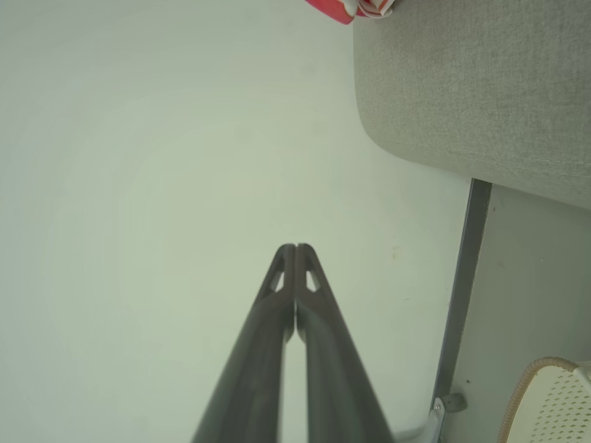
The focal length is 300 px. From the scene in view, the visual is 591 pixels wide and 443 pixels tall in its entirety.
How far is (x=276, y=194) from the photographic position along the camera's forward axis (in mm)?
612

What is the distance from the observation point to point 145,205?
59.8 cm

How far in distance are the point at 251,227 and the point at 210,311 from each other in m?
0.233

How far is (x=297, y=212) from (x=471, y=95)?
446 mm

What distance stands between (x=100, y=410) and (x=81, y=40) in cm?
83.9

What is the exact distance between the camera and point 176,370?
2.412 feet

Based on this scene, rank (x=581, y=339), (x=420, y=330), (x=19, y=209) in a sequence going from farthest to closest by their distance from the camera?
(x=420, y=330), (x=19, y=209), (x=581, y=339)

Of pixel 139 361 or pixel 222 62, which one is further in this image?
pixel 139 361

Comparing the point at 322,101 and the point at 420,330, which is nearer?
the point at 322,101

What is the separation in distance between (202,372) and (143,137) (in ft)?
1.868

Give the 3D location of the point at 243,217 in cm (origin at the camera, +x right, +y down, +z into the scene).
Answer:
(-10.5, -0.8, 62.3)

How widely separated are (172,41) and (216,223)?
318 millimetres

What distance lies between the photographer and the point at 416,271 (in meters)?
0.694

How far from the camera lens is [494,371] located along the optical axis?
0.645 metres

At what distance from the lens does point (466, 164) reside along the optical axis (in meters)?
0.256

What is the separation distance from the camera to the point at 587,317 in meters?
0.430

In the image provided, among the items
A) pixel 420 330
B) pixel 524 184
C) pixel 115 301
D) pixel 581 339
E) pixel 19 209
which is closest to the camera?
pixel 524 184

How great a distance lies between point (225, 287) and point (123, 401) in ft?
1.441

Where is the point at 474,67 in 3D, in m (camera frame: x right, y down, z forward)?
(0.115, -0.099, 0.191)

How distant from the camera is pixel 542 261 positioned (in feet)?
1.688

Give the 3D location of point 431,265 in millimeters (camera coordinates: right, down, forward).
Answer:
(325, 104, 691)

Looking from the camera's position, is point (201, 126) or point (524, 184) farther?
point (201, 126)

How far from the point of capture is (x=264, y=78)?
21.29 inches
